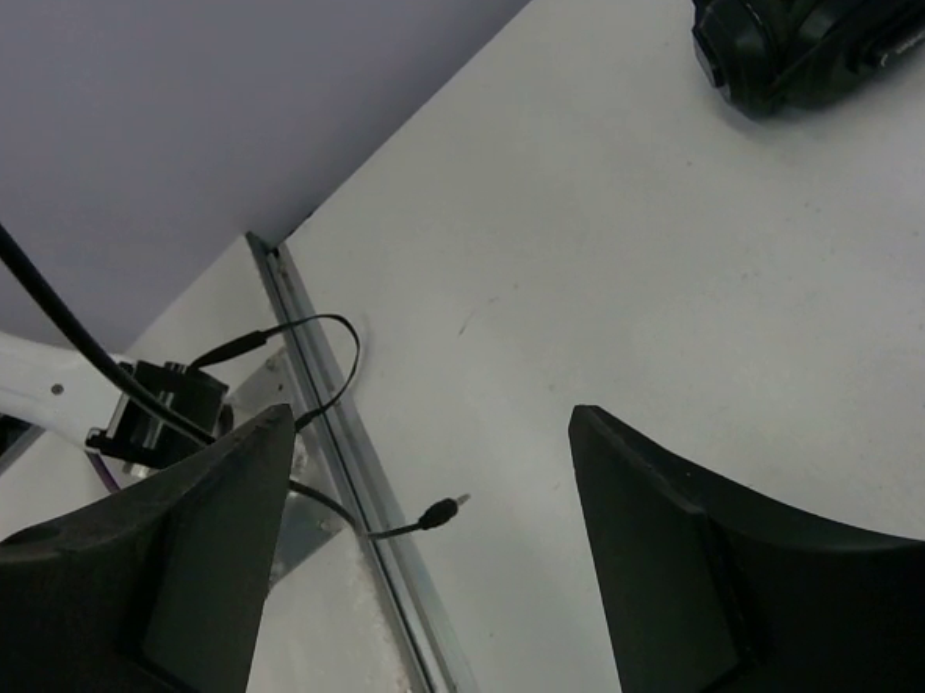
Q: distance from fingertips to the all-black headphones (inches)? A rough figure will do. Answer in a sentence.
A: The gap is 14 in.
